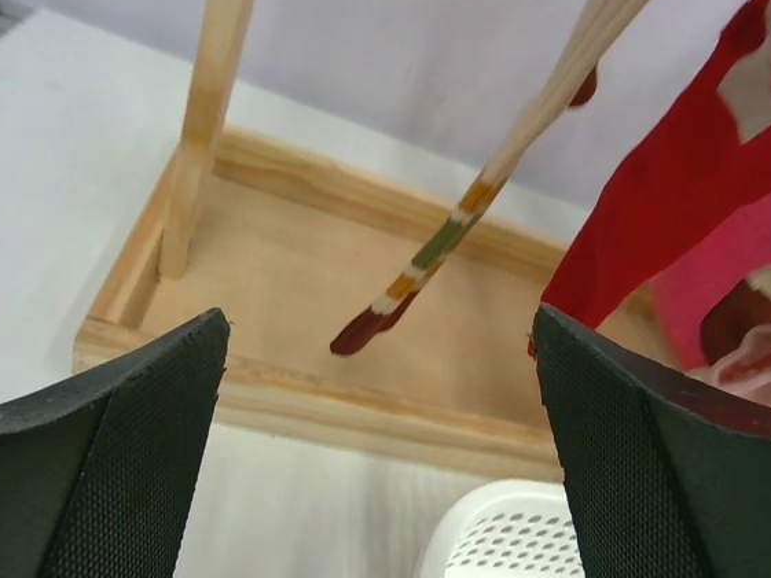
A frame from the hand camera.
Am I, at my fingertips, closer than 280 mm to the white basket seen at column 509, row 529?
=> yes
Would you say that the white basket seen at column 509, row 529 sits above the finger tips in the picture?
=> no
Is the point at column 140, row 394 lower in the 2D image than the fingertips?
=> yes
